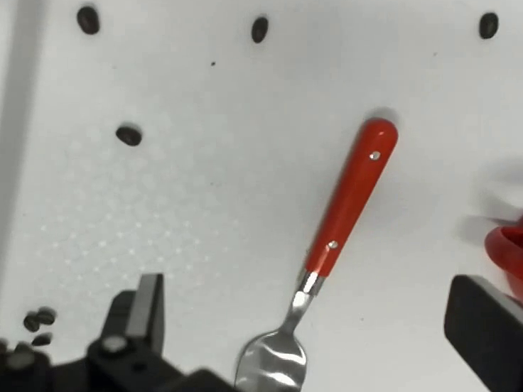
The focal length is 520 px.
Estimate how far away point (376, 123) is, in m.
0.256
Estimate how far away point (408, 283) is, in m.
0.299
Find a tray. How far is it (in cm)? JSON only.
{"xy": [521, 108], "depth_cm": 25.9}
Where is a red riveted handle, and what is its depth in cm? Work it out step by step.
Location: (376, 140)
Edge pixels: (310, 272), (387, 120)
Size in pixels = √((387 − 310)² + (272 − 120)²) = 170 px
Actual size ≈ 9.0 cm
Distance = focal length × actual size / size in pixels = 520 × 9.0 / 170 = 27.5 cm
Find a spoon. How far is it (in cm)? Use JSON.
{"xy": [272, 358], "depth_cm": 31.8}
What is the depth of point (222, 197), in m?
0.275
